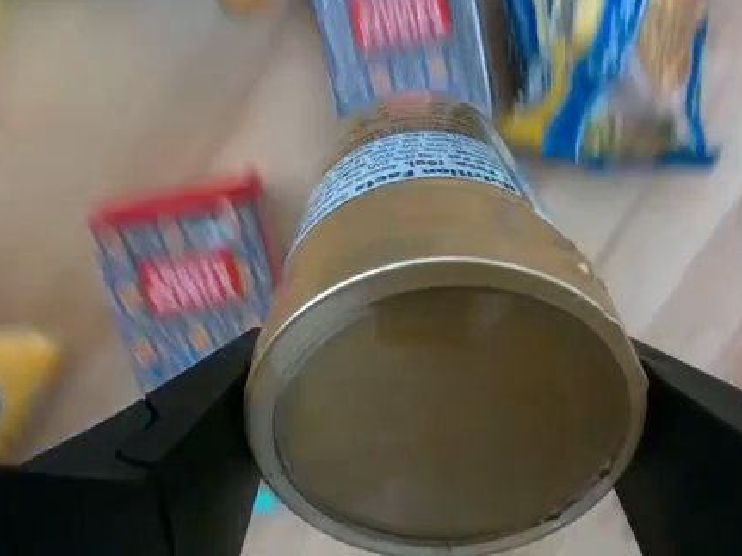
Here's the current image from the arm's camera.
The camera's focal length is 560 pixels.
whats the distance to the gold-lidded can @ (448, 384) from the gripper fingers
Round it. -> Around 3 centimetres, I'd say.
